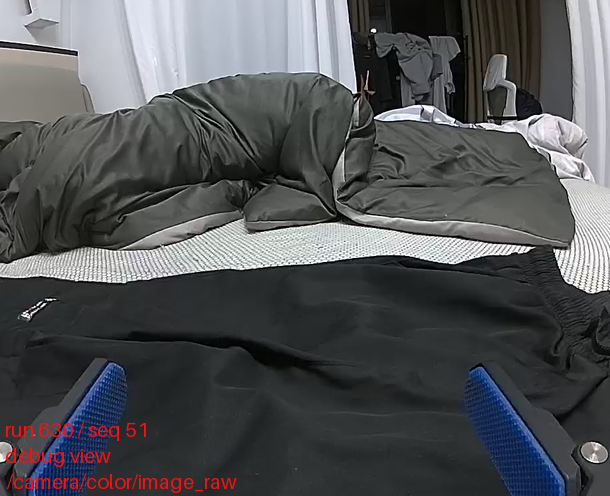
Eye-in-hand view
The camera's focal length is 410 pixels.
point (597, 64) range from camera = 181.2 centimeters
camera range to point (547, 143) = 142.5 centimeters
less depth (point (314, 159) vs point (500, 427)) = point (500, 427)
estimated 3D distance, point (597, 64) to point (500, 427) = 269.2 centimeters
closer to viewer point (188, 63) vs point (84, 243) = point (84, 243)
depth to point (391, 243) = 77.5 centimeters
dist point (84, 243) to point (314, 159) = 60.1 centimeters
